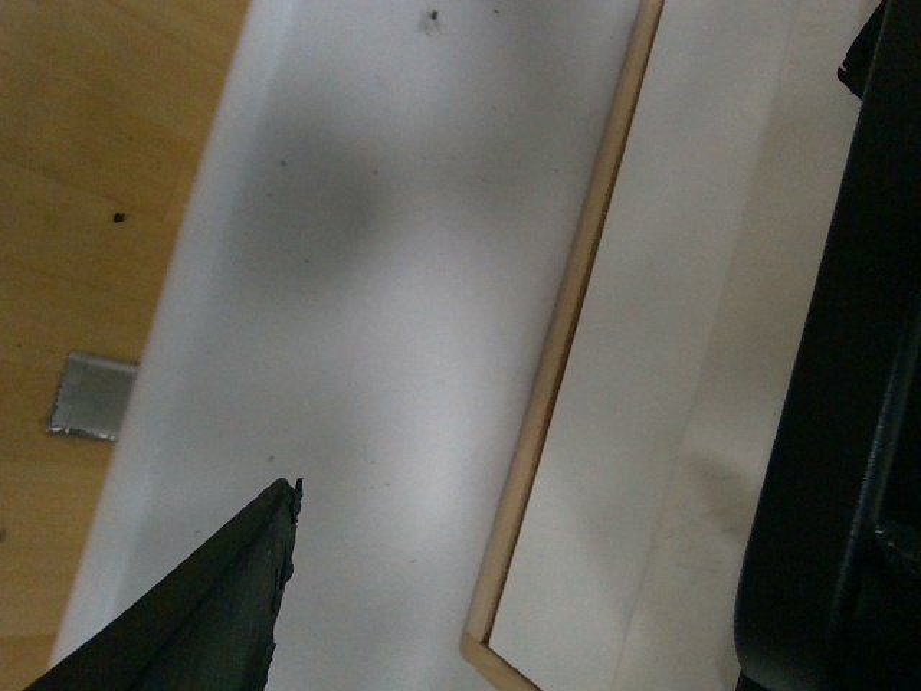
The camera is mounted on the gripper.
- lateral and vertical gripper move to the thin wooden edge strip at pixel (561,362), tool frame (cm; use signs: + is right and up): 3.8, -6.7
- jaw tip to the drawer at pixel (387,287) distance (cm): 13.6
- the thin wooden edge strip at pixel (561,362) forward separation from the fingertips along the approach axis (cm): 15.2
